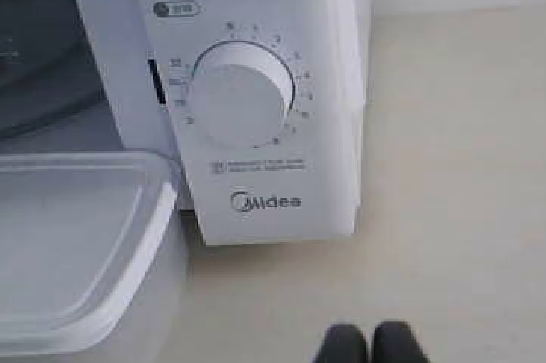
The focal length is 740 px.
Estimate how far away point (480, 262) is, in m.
0.393
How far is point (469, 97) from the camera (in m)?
0.538
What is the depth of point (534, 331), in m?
0.351
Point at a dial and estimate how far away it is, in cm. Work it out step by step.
Location: (242, 93)
Edge pixels: (227, 145), (253, 44)
Size in the image = sqrt((253 - 227)^2 + (145 - 44)^2) = 104 px
Actual size ≈ 4.9 cm
Depth = focal length * actual size / size in the image = 740 * 4.9 / 104 = 34.9 cm
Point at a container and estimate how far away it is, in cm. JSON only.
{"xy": [20, 277], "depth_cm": 31.2}
